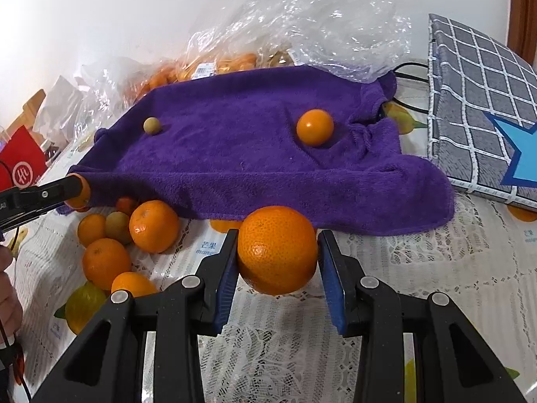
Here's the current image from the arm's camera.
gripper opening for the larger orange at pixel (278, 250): 3.5cm
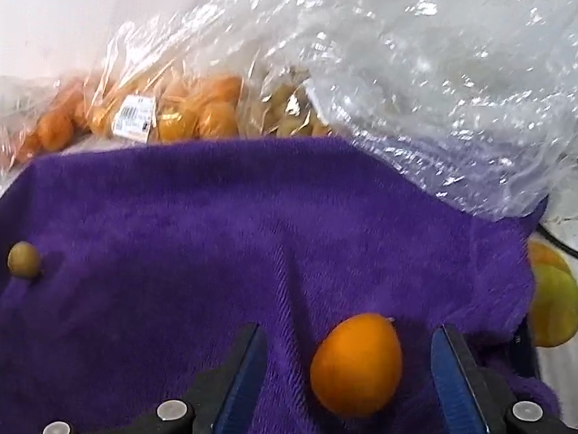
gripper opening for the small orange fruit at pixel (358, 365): 3.1cm
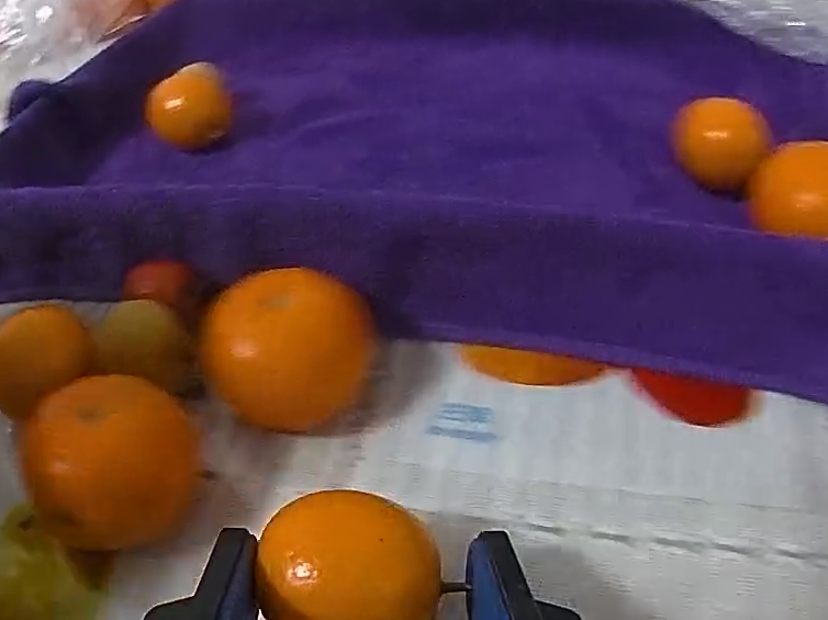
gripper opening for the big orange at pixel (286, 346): 4.0cm
